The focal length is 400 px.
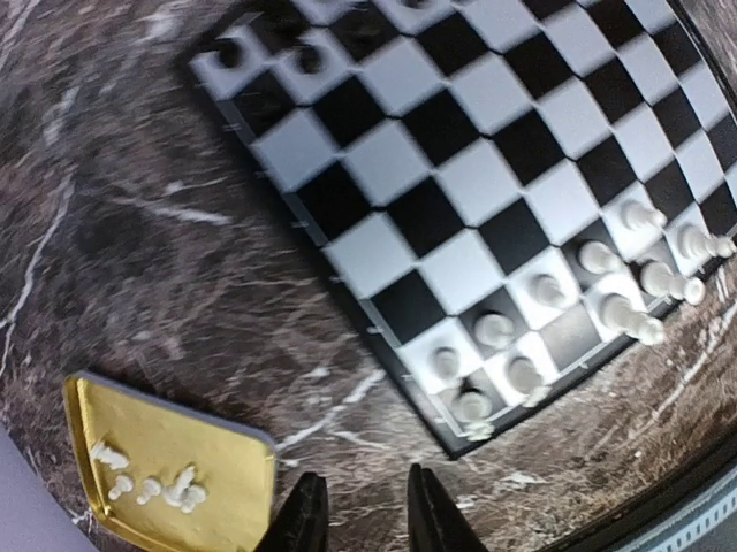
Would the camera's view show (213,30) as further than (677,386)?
No

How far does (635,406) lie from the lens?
20.6 cm

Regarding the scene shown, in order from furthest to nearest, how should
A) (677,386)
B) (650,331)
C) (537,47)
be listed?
(677,386) → (537,47) → (650,331)

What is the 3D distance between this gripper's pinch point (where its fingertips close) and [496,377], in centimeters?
12.5

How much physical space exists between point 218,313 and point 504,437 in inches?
7.48

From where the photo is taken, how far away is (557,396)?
0.637 ft

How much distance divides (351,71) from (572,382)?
0.657ft

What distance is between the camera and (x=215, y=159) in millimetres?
208

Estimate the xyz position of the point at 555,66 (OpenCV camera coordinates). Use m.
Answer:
(0.100, -0.107, 0.163)

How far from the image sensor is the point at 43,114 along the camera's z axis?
0.215m

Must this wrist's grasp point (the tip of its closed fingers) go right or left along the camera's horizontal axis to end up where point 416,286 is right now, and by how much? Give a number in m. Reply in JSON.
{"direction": "right", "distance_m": 0.026}

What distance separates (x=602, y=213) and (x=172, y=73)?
0.245 m

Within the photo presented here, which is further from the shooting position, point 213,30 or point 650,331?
point 213,30

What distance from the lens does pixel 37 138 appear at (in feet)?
0.718

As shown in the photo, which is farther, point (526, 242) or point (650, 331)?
point (526, 242)

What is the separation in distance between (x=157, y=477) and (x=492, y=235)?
29.5 centimetres

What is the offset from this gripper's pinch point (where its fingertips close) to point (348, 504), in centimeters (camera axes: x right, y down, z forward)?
(-0.9, 10.1, 14.7)

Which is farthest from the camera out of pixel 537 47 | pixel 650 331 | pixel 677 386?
pixel 677 386

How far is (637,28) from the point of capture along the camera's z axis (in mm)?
151

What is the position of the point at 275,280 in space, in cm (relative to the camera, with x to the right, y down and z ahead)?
(-4.6, 0.2, 21.6)

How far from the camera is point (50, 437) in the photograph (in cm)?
27.1

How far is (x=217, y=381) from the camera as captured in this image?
23.3 cm

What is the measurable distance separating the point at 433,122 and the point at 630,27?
13.4 centimetres

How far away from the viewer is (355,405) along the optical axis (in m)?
0.225

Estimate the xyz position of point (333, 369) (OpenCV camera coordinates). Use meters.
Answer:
(-0.014, 0.053, 0.222)

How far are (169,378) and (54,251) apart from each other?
0.433 feet

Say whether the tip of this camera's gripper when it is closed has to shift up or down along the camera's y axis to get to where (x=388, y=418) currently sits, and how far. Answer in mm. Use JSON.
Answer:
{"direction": "down", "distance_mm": 29}
